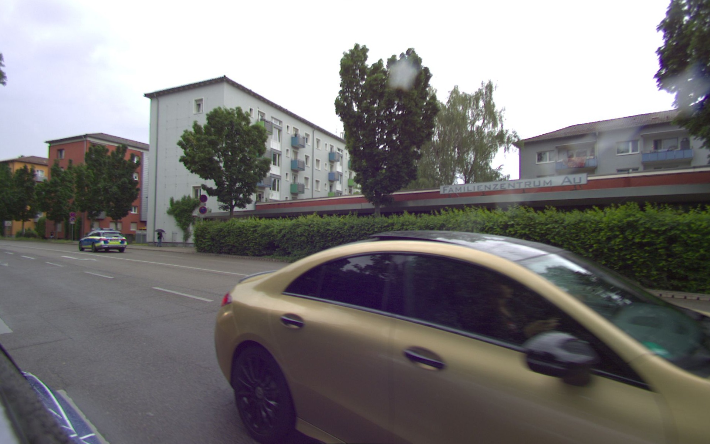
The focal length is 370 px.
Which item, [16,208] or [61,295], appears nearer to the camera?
[61,295]

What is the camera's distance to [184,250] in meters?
32.4

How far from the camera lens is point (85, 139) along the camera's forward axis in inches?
2173

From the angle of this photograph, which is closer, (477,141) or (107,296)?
(107,296)

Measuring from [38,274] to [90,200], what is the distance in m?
34.8

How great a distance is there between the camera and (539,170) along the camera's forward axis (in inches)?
1696

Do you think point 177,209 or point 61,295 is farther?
point 177,209

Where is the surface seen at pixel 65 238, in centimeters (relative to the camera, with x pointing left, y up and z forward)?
(4312, -260, 5600)

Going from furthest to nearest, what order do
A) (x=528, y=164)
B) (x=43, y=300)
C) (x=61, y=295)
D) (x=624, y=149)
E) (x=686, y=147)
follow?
(x=528, y=164), (x=624, y=149), (x=686, y=147), (x=61, y=295), (x=43, y=300)

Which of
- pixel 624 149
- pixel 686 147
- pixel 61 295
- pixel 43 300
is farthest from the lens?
pixel 624 149

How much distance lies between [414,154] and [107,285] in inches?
524

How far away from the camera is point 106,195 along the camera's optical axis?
37.6m

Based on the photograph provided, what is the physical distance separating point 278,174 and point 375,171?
2458 cm

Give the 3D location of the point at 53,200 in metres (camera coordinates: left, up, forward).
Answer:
(39.35, 2.63, 49.01)

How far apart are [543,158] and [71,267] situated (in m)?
49.8

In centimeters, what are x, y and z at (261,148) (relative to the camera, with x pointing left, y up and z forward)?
(639, 513, 2685)

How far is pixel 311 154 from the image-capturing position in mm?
48362

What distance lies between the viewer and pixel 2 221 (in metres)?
64.1

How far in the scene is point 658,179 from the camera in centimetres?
1392

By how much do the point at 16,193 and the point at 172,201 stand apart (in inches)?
1654

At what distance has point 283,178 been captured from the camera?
42617 millimetres

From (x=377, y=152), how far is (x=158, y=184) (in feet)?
95.8

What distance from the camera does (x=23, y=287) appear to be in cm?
999
